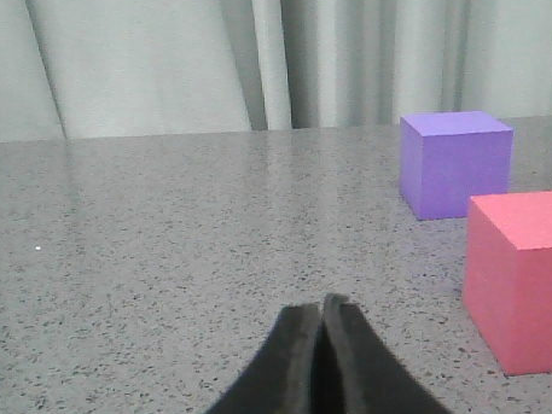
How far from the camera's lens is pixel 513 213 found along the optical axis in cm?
25.3

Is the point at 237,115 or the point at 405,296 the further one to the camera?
the point at 237,115

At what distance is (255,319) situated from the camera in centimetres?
29.8

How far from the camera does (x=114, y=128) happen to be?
65.8 cm

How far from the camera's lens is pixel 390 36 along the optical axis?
0.645 m

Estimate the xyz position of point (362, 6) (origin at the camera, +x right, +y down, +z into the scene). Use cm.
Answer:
(9.4, -21.7, 63.8)

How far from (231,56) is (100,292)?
36.9 centimetres

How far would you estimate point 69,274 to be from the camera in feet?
1.175

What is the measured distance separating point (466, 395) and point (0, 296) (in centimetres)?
25.1

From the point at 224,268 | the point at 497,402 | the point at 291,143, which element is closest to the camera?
the point at 497,402

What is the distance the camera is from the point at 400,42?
2.092 ft

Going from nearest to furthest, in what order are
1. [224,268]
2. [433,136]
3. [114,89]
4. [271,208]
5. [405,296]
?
1. [405,296]
2. [224,268]
3. [433,136]
4. [271,208]
5. [114,89]

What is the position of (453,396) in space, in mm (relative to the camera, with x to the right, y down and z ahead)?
(71, 76, 234)

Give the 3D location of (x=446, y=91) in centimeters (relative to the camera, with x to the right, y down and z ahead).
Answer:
(19.6, -13.3, 67.0)

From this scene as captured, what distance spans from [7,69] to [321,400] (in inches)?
24.22

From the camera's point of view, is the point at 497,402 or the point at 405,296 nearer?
the point at 497,402

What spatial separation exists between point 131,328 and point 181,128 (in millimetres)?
387

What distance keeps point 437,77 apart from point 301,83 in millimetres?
152

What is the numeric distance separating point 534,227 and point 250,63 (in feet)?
1.526

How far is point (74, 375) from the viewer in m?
0.266

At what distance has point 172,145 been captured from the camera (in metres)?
0.612

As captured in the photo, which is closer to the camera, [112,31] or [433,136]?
[433,136]

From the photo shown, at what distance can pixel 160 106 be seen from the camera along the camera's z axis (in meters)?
0.648
